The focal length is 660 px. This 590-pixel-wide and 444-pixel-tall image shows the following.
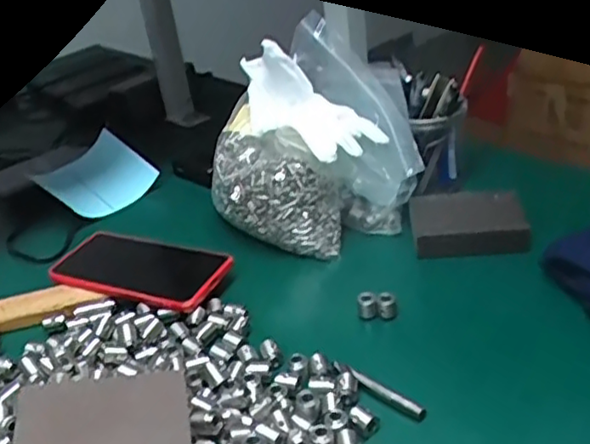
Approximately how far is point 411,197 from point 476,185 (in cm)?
13.8

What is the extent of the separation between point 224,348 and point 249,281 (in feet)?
0.589

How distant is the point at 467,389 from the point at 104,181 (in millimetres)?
462

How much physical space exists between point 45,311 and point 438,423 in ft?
1.225

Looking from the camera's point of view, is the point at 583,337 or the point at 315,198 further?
the point at 315,198

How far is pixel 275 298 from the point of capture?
0.690 m

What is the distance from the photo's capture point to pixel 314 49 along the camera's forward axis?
65.8 centimetres

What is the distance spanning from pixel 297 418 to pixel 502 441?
231mm

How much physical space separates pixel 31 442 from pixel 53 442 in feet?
0.039

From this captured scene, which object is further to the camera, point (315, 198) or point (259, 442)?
point (315, 198)

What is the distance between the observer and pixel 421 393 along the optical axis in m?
0.626

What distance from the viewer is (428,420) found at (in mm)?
624

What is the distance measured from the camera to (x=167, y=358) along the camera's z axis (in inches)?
20.12

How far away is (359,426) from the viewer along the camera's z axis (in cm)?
44.7

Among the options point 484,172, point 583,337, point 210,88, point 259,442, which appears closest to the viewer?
point 259,442

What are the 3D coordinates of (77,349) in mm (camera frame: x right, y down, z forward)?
(-169, 99, 512)

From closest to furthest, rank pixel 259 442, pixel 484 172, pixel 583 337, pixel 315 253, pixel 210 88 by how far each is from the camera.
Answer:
pixel 259 442 → pixel 583 337 → pixel 315 253 → pixel 484 172 → pixel 210 88

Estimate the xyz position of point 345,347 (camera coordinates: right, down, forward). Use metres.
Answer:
(0.051, 0.126, 0.666)

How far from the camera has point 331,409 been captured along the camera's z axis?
456 mm

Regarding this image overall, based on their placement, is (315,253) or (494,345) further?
(315,253)

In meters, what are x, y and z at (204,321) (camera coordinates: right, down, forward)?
(-0.076, 0.083, 0.553)

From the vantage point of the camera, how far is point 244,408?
1.510ft

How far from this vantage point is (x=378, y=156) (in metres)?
0.614
